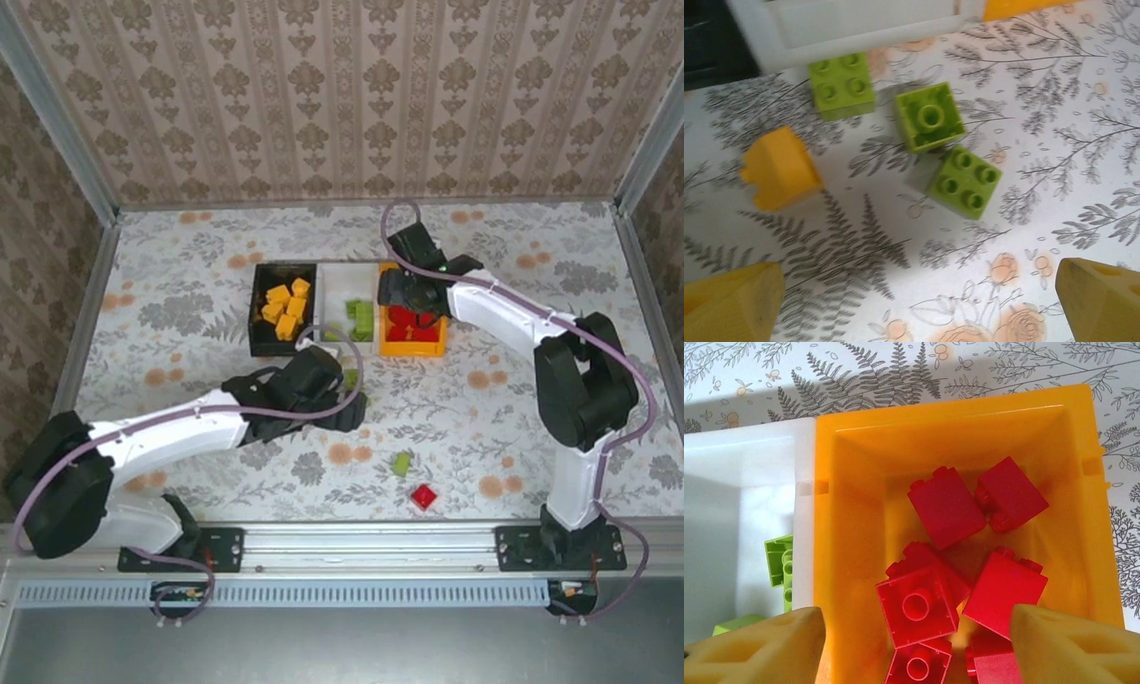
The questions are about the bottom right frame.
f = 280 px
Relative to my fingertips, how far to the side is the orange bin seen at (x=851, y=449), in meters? left: 0.031
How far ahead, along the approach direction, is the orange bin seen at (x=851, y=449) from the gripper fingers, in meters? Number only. 0.068
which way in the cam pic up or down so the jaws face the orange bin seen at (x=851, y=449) up
